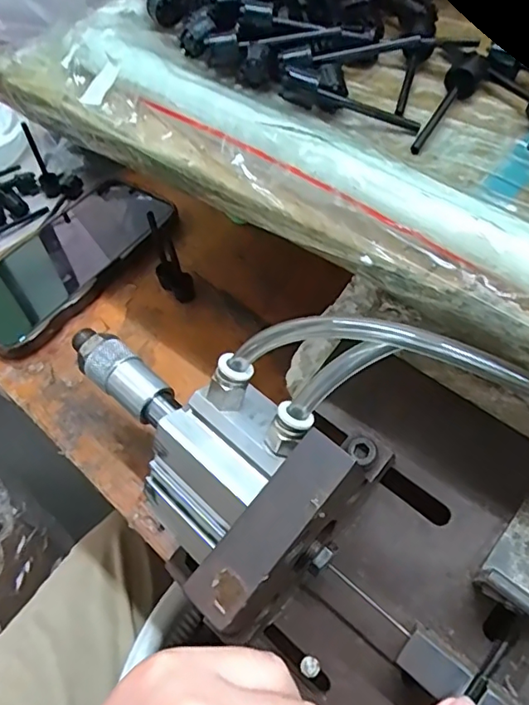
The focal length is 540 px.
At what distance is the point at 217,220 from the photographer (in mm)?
420

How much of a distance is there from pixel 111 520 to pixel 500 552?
0.365 m

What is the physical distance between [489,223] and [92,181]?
365 mm

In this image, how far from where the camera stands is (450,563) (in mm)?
223

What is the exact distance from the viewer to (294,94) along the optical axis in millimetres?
238

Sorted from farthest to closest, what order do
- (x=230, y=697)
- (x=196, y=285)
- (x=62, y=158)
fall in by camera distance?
(x=62, y=158) → (x=196, y=285) → (x=230, y=697)

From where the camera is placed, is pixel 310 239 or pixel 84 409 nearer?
pixel 310 239

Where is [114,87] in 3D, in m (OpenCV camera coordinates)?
(-0.075, -0.132, 0.270)

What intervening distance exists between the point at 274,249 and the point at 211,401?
0.212 meters

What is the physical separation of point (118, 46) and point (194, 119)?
0.245 ft

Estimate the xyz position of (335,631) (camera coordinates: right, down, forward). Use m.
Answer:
(0.030, 0.117, 0.227)

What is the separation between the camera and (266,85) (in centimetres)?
25.5

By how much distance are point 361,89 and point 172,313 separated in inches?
7.25

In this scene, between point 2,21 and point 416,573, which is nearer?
point 416,573

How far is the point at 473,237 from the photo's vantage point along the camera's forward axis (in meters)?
0.179

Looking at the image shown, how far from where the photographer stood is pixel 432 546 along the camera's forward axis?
0.746 feet

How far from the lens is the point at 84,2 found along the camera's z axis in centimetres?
34.7

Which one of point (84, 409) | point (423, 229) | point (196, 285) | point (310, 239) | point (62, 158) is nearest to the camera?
point (423, 229)

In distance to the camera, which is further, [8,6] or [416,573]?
[8,6]

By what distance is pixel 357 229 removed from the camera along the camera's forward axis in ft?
0.662

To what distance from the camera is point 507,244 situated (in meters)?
0.173

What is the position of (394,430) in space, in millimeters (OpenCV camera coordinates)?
(61, 37, 254)

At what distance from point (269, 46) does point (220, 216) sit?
0.174 meters
